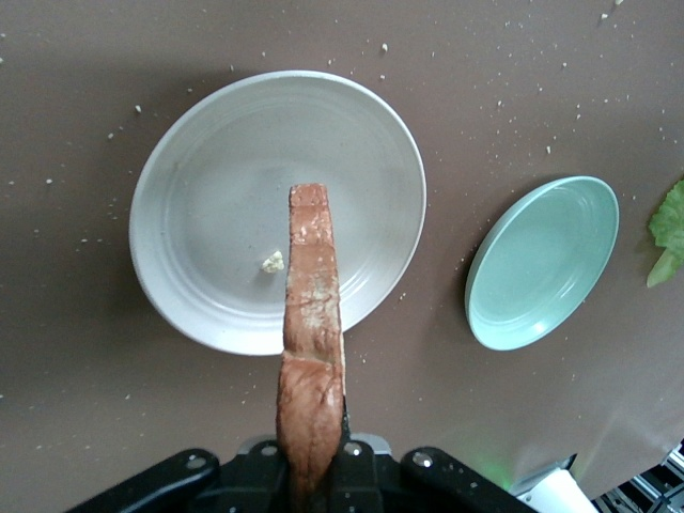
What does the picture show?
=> A black gripper holds a long pinkish-brown strip of food over a round white plate on a brown surface, with an oval dish and a leafy green piece to the right.
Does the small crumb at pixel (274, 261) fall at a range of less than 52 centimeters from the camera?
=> Yes.
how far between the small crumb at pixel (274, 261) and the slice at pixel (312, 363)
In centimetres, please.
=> 18.5 centimeters.
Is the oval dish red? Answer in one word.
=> No
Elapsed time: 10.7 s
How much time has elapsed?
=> 10.7 s
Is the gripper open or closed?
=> Closed on the pinkish-brown strip
